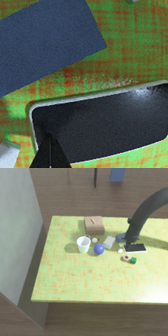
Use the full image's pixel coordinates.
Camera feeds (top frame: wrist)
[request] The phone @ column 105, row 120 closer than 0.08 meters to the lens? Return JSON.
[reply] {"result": false}
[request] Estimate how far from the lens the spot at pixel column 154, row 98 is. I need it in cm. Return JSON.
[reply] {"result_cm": 16.2}
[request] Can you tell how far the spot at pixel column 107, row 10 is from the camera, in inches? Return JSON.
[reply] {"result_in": 5.7}
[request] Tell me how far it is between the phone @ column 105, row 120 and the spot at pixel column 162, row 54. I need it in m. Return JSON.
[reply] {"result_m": 0.087}
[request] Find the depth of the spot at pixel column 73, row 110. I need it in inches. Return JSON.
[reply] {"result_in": 5.8}
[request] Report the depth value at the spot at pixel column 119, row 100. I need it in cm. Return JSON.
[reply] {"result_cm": 15.4}
